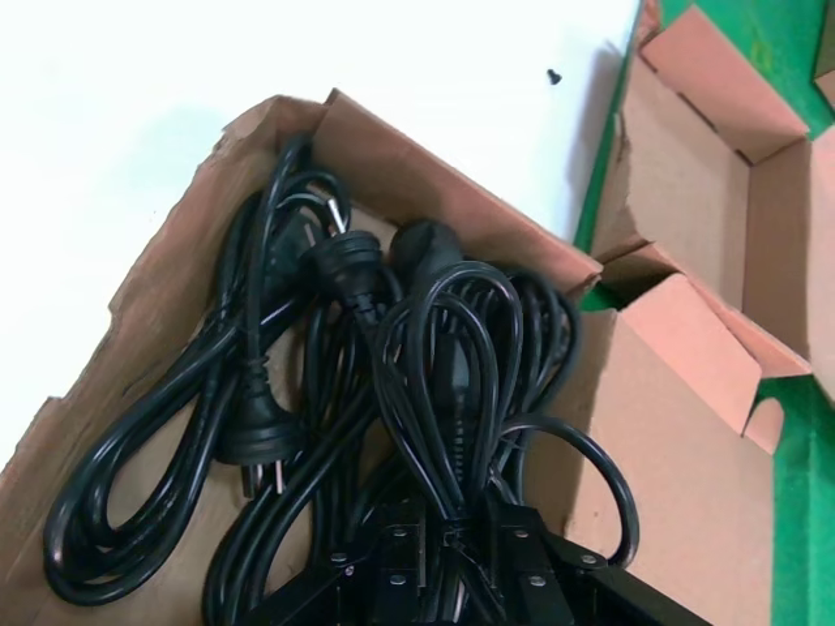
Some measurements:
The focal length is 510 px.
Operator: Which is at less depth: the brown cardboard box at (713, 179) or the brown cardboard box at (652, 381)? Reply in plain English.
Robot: The brown cardboard box at (652, 381) is nearer.
